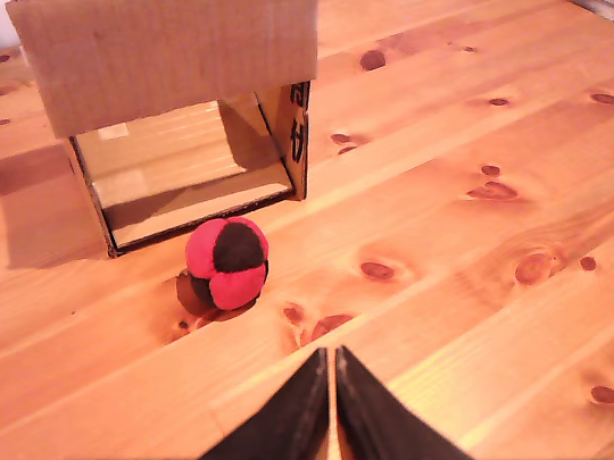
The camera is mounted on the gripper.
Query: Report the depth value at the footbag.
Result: 29.5 centimetres
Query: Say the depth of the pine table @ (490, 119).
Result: 48.1 centimetres
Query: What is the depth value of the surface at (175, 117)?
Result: 39.5 centimetres
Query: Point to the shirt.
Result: not visible
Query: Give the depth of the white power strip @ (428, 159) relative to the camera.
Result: white power strip not visible
